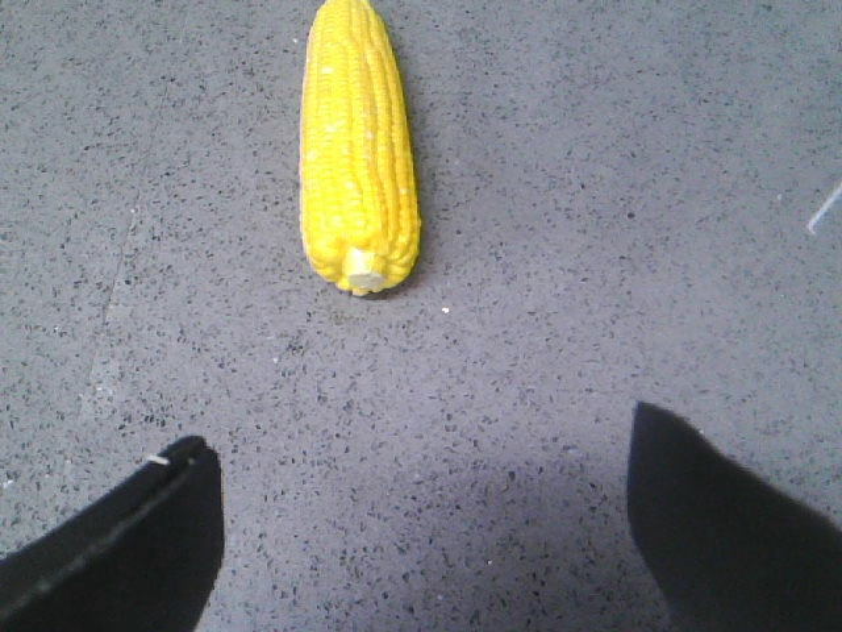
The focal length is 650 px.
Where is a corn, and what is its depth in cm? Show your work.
Location: (358, 146)
Endpoints: (300, 149), (411, 146)
Apparent size = √((411 - 300)² + (149 - 146)²) = 111 px
True size ≈ 4.9 cm
Distance = focal length · true size / apparent size = 650 · 4.9 / 111 = 28.7 cm
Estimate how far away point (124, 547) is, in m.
0.083
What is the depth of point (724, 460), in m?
0.097
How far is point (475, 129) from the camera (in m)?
0.336
